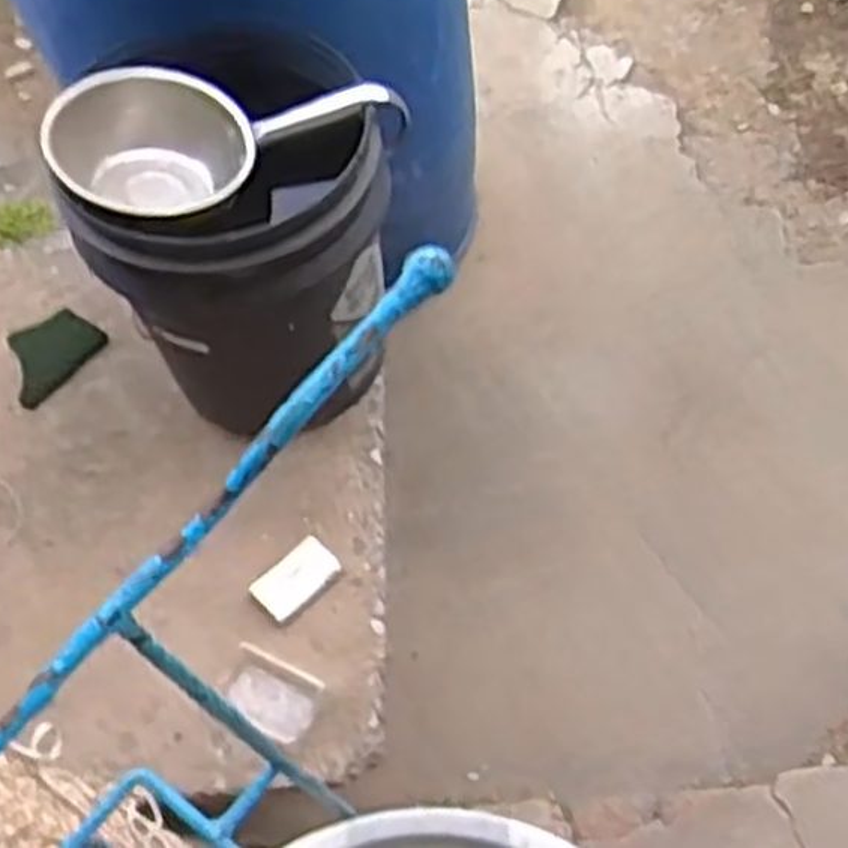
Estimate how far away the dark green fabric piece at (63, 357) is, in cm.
130.8
